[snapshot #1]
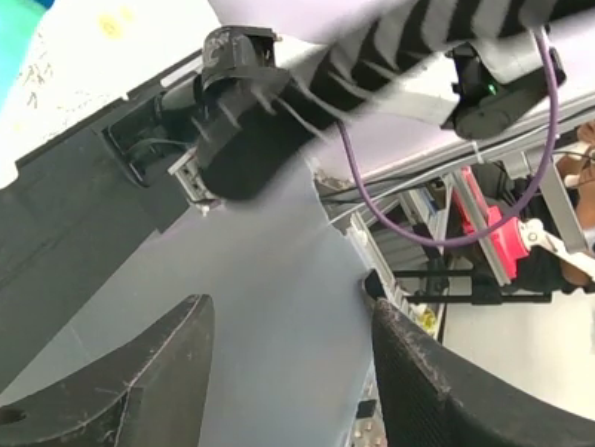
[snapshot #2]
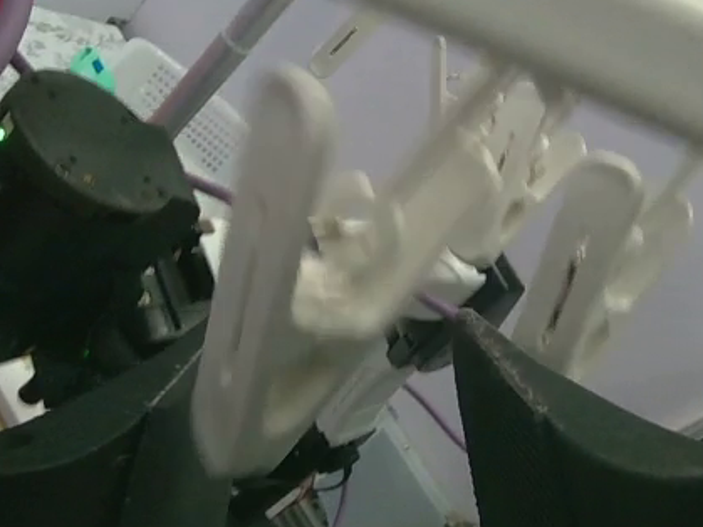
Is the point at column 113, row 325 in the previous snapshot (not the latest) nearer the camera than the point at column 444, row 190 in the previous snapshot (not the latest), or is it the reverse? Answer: The point at column 113, row 325 in the previous snapshot (not the latest) is in front.
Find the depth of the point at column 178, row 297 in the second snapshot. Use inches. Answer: 11.5 in, roughly.
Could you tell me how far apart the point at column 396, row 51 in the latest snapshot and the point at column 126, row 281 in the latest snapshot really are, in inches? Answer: I'd say 30.3 in.
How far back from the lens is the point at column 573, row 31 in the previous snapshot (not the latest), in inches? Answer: It's 29.1 in away.
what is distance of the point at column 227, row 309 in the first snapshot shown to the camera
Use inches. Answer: About 25.1 in.
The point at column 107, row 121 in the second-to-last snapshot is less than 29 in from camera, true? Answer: yes
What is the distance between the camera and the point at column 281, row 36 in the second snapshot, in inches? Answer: Maybe 40.1 in.
